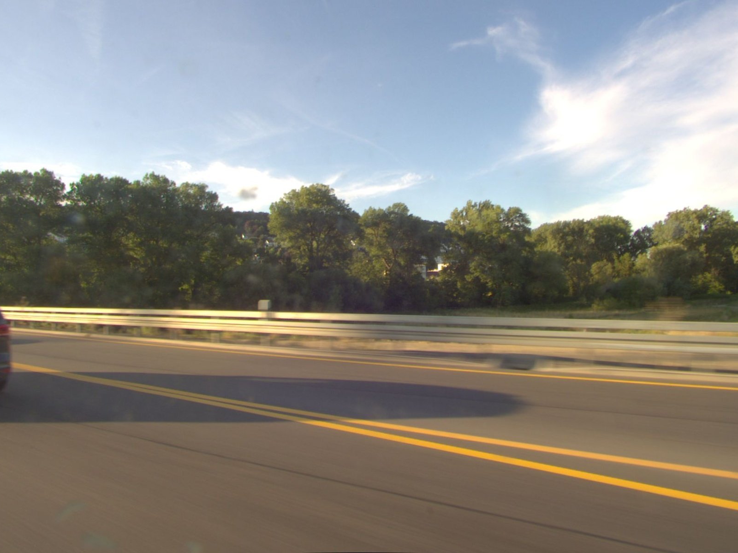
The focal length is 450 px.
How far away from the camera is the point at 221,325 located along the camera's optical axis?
12913mm

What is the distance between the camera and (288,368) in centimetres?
879

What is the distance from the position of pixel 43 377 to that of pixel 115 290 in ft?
258

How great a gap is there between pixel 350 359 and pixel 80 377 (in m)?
5.15

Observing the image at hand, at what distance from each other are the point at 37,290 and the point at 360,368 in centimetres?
8533

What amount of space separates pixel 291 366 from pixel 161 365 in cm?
267

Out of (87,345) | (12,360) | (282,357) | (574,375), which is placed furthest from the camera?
(87,345)

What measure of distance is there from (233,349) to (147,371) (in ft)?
10.9

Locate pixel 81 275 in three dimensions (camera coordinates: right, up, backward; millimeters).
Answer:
(-49809, 198, -77174)

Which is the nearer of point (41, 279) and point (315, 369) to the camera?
point (315, 369)

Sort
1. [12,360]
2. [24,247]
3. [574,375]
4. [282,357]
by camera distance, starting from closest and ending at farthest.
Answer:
[12,360]
[574,375]
[282,357]
[24,247]

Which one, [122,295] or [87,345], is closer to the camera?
[87,345]

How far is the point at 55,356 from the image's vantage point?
1049cm

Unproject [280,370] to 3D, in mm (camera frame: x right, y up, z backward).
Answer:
(-1694, -1731, -8595)

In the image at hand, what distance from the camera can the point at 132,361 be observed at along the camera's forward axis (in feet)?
31.9

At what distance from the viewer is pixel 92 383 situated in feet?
23.9

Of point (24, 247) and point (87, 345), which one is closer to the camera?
point (87, 345)

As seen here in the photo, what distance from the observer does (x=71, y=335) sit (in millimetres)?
15792

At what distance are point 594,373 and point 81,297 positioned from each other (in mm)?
88559

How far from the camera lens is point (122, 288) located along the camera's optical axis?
76.9 m

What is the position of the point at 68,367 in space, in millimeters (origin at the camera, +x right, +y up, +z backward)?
(-6031, -1744, -8897)

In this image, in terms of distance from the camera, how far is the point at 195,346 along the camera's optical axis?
12312 mm

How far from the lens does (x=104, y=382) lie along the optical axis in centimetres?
740
